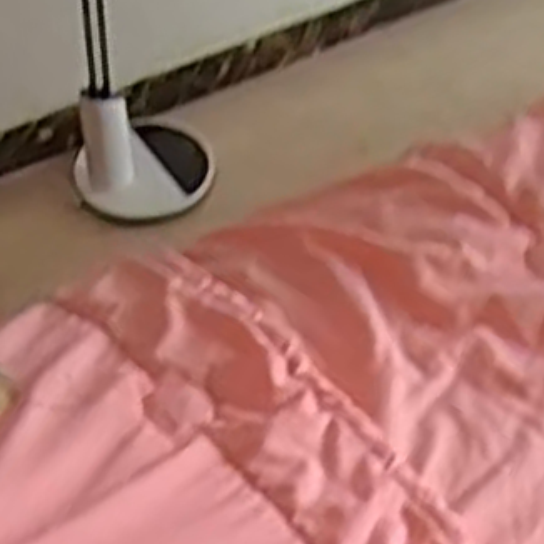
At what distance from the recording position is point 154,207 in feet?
5.66

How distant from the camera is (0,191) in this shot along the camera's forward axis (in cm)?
173.8

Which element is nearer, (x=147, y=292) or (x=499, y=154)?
(x=147, y=292)

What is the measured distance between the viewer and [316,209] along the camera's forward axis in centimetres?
110.1

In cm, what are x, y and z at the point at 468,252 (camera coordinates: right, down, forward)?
(16.2, -1.6, 103.4)

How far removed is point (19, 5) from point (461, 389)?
3.050 feet

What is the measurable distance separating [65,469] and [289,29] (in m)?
1.25

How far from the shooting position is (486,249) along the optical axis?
1.04 m

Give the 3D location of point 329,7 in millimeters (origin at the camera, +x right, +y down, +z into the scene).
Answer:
(88, -406, 1922)

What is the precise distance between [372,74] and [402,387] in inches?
42.53

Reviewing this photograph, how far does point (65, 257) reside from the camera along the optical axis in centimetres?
170.1

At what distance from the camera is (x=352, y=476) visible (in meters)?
0.81

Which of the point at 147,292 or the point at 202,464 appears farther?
the point at 147,292

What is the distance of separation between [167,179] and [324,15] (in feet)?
1.29

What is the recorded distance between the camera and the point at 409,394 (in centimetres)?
93.5

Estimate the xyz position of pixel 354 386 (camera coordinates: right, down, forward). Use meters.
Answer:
(0.062, 0.085, 0.930)

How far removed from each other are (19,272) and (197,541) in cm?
101.8

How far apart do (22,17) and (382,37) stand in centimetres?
61.4

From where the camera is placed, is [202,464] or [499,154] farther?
[499,154]

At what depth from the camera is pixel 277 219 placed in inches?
44.00

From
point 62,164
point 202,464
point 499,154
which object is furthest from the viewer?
point 62,164

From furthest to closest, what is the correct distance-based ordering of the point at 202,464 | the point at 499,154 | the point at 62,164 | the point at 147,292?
the point at 62,164
the point at 499,154
the point at 147,292
the point at 202,464

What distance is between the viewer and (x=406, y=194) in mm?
1096
